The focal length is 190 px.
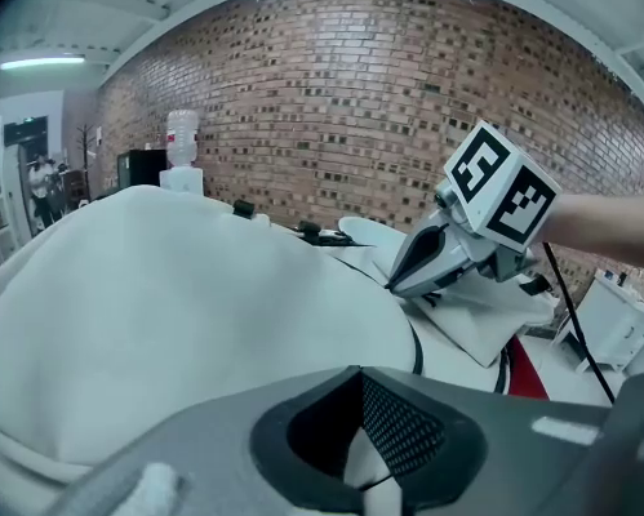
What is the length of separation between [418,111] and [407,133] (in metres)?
0.154

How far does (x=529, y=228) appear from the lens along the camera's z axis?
3.91 inches

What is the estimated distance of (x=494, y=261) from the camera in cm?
13.3

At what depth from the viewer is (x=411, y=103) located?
3.013 feet

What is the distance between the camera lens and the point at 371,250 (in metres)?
0.331

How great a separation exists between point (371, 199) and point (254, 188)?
89.1 centimetres

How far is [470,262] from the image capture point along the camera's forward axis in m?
0.144

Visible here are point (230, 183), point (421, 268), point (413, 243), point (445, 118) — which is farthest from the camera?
point (230, 183)

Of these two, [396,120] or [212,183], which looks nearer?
[396,120]

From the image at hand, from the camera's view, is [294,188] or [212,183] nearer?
[294,188]

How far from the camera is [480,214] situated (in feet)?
0.360

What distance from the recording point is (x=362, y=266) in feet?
1.000

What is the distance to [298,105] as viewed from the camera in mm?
1142

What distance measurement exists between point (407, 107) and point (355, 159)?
44.6 cm

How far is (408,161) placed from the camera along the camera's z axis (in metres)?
1.057

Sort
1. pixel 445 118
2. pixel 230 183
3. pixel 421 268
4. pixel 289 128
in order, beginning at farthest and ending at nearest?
pixel 230 183, pixel 289 128, pixel 445 118, pixel 421 268

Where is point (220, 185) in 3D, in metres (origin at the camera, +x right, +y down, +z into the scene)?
(-0.881, -0.624, 1.591)

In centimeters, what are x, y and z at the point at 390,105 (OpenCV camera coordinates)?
(36.8, -92.4, 96.3)

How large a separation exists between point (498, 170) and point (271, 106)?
156.5 cm

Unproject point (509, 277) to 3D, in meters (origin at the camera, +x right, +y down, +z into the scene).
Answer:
(0.181, 0.017, 0.138)

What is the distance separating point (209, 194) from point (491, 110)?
7.193 ft

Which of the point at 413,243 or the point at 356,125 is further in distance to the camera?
the point at 356,125

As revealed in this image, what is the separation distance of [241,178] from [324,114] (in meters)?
0.792
